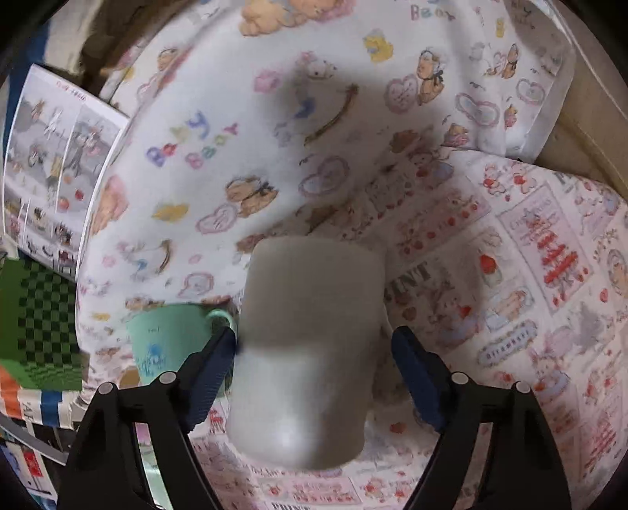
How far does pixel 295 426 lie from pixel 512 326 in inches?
5.20

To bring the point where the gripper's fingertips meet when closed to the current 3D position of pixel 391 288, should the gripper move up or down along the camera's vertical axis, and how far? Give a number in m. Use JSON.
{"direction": "up", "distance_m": 0.021}

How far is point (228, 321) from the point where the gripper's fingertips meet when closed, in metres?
0.124

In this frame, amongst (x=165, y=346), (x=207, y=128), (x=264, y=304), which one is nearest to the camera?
(x=207, y=128)

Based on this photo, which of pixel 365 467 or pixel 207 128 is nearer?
pixel 207 128

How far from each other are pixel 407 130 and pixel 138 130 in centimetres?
15.4

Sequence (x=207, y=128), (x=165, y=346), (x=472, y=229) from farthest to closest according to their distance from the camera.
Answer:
1. (x=165, y=346)
2. (x=472, y=229)
3. (x=207, y=128)

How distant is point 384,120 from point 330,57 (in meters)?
0.056

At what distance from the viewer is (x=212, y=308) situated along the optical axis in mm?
224

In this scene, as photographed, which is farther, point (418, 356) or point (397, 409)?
point (397, 409)

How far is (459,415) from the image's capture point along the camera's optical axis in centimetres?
5.4

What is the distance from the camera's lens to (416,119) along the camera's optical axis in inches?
4.96

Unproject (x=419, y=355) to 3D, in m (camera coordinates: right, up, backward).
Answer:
(0.043, -0.037, -0.086)

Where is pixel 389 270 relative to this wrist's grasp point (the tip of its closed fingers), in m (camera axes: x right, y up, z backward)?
(0.050, 0.032, -0.026)

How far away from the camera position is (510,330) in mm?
104

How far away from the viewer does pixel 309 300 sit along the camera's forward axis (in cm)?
10.2

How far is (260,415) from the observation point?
0.297ft

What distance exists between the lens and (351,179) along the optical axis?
160 mm

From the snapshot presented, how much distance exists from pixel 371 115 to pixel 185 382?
0.153 meters

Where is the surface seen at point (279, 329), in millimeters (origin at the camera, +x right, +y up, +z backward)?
(-15, -28, -100)

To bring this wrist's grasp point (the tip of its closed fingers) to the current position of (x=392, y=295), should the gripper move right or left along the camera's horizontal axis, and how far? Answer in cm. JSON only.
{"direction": "right", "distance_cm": 5.0}

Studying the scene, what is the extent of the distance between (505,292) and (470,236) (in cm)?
4.3

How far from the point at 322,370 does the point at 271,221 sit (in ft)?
0.352

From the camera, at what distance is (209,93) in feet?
0.228

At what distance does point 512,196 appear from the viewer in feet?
0.380

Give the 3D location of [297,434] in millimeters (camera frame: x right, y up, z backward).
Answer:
(-7, -74, -86)

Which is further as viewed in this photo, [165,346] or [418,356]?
[165,346]
